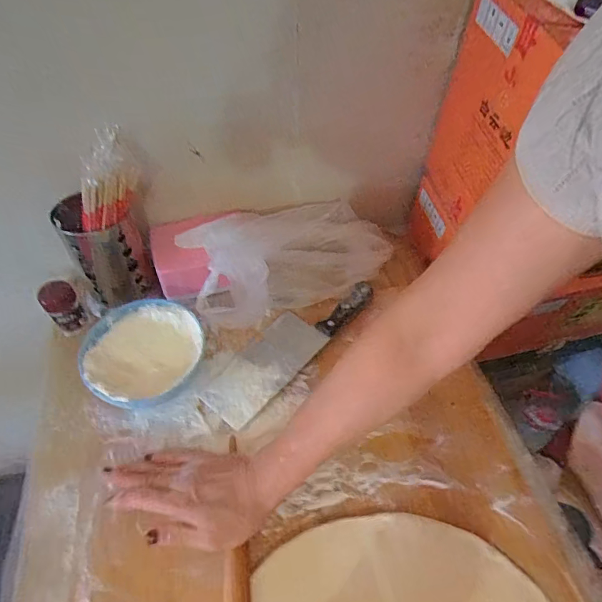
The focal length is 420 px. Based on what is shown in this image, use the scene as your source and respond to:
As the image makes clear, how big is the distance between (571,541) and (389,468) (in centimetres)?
20.5

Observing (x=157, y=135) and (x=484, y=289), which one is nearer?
(x=484, y=289)

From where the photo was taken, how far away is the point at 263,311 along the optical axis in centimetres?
62.0

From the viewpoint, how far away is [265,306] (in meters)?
0.618

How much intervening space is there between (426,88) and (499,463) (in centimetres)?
52.7

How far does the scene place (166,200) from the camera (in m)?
0.698

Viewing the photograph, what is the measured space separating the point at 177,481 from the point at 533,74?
1.877 feet

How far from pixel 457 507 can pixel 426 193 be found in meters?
0.466

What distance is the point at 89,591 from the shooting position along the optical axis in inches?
16.28

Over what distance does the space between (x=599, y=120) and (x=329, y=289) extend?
0.457 meters

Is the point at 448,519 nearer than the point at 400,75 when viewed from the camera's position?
Yes

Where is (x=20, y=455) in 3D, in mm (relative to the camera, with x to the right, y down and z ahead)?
(-764, 420, 1137)

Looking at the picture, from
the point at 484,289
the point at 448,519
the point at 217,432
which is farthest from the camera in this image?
the point at 217,432

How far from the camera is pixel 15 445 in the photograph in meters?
1.128

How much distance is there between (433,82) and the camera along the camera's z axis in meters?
0.621

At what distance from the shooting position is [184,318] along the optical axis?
0.546 m

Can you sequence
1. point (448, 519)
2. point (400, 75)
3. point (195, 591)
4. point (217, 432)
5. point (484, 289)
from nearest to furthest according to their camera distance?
1. point (484, 289)
2. point (195, 591)
3. point (448, 519)
4. point (217, 432)
5. point (400, 75)

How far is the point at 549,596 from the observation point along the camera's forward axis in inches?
16.52

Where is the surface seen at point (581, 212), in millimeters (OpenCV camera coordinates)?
(156, -49, 234)

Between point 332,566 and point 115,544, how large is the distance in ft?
0.735

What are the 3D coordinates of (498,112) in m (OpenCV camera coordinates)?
(0.234, -0.224, 0.497)

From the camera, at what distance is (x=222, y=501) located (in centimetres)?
41.6
